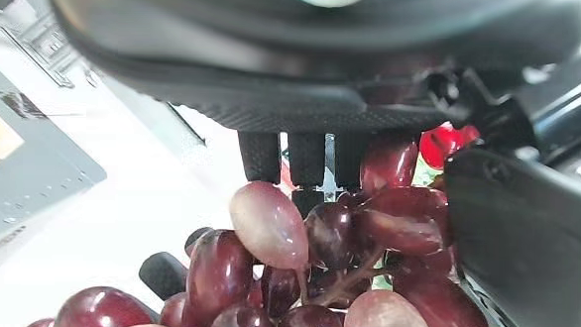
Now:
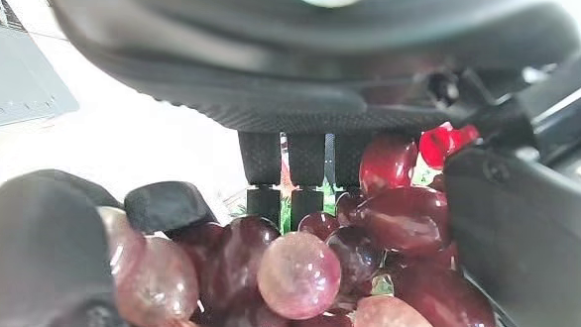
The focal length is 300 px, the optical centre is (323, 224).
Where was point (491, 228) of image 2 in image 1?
on the gripper
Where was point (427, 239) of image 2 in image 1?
moved
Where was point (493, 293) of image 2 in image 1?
on the gripper
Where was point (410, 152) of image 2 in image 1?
on the gripper
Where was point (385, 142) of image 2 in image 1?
on the gripper
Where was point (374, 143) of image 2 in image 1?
on the gripper
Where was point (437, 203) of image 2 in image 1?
on the gripper
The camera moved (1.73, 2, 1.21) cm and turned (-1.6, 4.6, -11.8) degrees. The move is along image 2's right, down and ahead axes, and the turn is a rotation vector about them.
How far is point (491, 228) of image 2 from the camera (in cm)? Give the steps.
Match in image 1: it moves with the camera, so can't triangulate
Depth by eye ≈ 5.6 cm
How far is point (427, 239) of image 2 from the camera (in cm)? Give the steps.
Match in image 1: it moved, so can't triangulate
Depth by eye ≈ 6.8 cm
